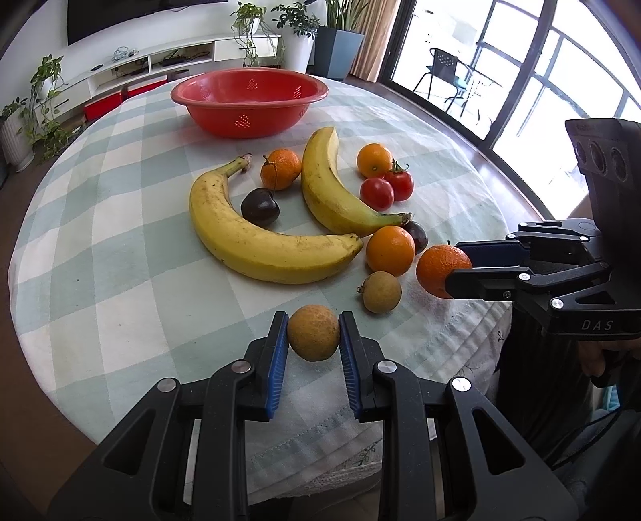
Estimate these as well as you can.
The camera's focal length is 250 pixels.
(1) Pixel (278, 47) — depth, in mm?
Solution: It's about 1452 mm away.
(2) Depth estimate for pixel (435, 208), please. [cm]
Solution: 24.5 cm, roughly.
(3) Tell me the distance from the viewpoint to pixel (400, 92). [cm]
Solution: I'd say 209.6 cm.
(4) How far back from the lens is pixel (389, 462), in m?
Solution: Looks like 0.041 m.
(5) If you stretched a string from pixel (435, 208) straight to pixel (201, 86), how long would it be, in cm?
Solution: About 34.8 cm, straight-line.
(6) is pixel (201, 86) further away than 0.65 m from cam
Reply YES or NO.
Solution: NO
